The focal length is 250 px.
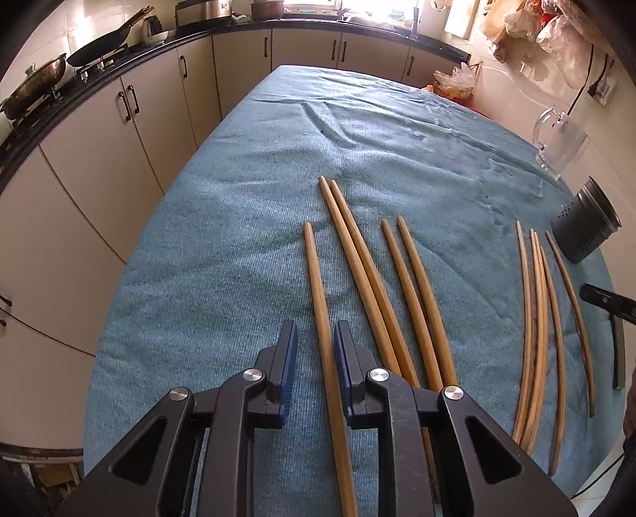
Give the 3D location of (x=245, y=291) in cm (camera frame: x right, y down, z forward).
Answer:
(-4.1, 1.5, 13.5)

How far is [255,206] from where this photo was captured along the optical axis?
6.62 inches

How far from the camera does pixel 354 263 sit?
0.490 ft

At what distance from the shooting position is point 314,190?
0.183 m

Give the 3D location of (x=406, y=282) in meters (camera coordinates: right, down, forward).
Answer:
(0.056, 0.011, 0.146)

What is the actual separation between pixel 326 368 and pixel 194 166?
0.192m

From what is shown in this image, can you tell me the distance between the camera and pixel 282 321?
0.129 meters

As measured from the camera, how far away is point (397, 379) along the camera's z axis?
0.075 metres

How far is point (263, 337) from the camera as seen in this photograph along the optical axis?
0.406 ft

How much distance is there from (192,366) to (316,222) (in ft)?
0.393

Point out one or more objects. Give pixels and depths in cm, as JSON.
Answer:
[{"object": "blue cloth", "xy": [238, 239], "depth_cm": 15.2}]

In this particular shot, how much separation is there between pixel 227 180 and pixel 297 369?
15.0 centimetres

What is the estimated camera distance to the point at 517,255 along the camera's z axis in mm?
178

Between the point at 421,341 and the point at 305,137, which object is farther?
the point at 305,137

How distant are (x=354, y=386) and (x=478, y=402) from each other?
109 mm

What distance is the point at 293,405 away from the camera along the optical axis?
0.107 metres

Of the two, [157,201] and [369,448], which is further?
[157,201]

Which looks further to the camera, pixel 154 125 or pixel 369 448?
pixel 154 125
